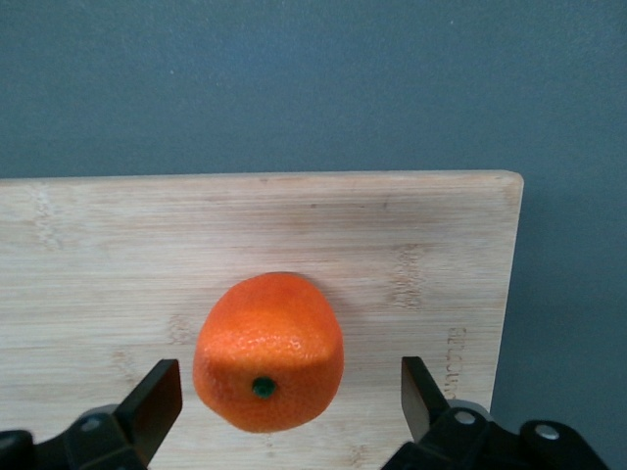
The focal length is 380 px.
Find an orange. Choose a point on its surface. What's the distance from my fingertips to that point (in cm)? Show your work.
Where the fingertips would meet: pixel (292, 382), depth ≈ 16.4 cm
Orange: pixel (268, 357), depth ≈ 15.1 cm
Ahead = object depth - fingertip depth = 15.1 - 16.4 = -1.3 cm
Right of the fingertips ≈ -0.9 cm
Down from the fingertips ≈ -1.5 cm
Straight-line distance = sqrt(ahead^2 + right^2 + down^2) = sqrt((-1.3)^2 + (-0.9)^2 + (-1.5)^2) = 2.2 cm
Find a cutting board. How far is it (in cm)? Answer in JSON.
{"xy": [119, 264], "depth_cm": 19.4}
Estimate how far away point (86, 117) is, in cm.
18.4
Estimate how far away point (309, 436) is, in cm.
23.0
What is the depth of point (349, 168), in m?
0.194
